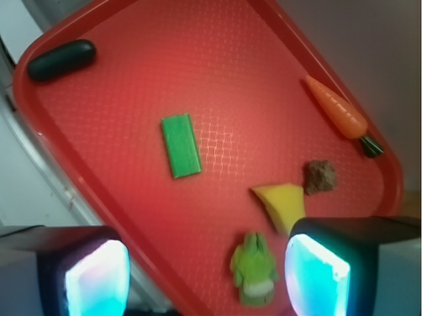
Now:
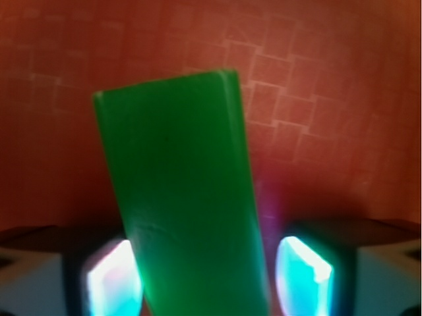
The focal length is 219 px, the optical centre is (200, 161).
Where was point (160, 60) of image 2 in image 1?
[159, 107]
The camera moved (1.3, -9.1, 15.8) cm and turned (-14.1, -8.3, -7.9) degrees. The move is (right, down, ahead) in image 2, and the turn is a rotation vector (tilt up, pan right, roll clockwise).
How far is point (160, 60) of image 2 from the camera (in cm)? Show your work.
Same point in image 1: (159, 107)
Lens distortion: small
With the camera's turn undone = (159, 107) rotated by (14.1, 8.3, 7.9) degrees = (201, 43)
Shift in x = 201 − 160 = 41 px
Pixels from centre = 201 − 200 = 1 px
Depth = (focal length × move right − pixels from centre × move ahead) / shift = (219 × 1.3 − 1 × 15.8) / 41 = (284.7 − 15.8) / 41 = 268.9 / 41 = 6.6 cm
